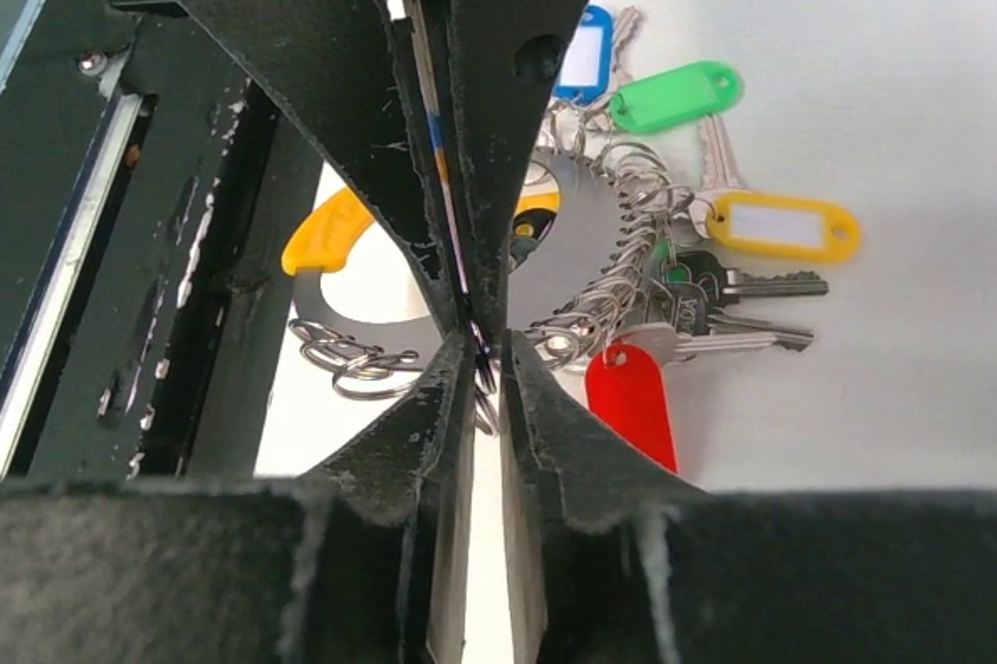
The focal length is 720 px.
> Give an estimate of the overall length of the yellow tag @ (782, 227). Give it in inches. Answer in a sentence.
Lengthwise, the yellow tag @ (782, 227) comes in at around 1.9 inches.
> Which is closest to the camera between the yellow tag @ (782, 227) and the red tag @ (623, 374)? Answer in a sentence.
The yellow tag @ (782, 227) and the red tag @ (623, 374) differ in depth, and the closer of them is the red tag.
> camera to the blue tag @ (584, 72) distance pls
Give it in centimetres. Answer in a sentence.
From the lens, the blue tag @ (584, 72) is about 26.6 centimetres away.
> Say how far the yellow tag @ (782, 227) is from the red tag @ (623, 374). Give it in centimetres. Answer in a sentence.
A string stretched from the yellow tag @ (782, 227) to the red tag @ (623, 374) would measure 8.0 centimetres.
